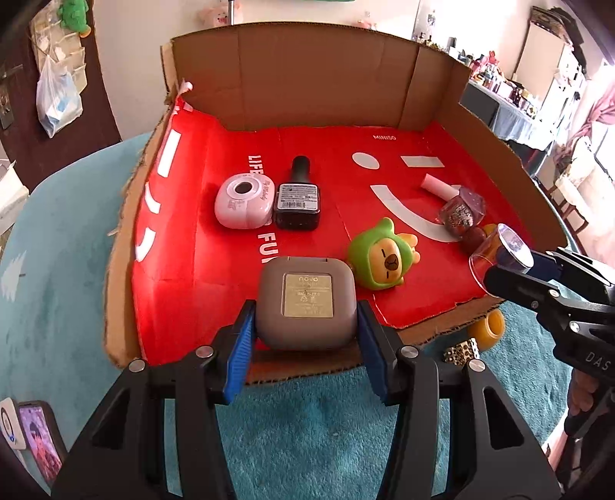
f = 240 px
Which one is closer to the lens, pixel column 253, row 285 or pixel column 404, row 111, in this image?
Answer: pixel column 253, row 285
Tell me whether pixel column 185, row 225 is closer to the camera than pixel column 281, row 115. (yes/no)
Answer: yes
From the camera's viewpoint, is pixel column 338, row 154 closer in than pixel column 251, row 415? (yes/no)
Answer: no
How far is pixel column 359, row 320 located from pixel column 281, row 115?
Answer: approx. 9.9 inches
